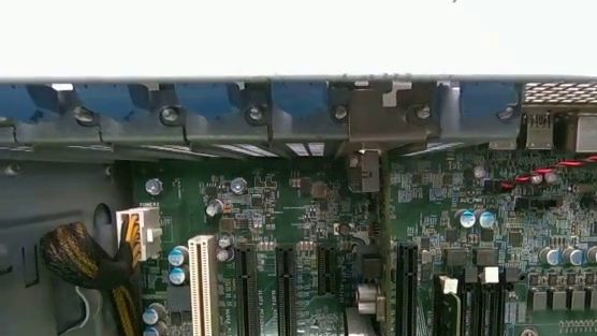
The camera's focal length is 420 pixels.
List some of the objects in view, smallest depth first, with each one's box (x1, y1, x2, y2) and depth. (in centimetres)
- metal screw: [73, 106, 96, 125]; 9.8 cm
- metal screw: [160, 106, 179, 123]; 9.9 cm
- metal screw: [248, 106, 263, 121]; 9.9 cm
- white power connector: [116, 207, 162, 261]; 19.1 cm
- blue silver capacitor: [168, 246, 189, 267]; 20.5 cm
- black expansion slot: [317, 244, 336, 295]; 20.6 cm
- blue silver capacitor: [457, 209, 477, 229]; 20.9 cm

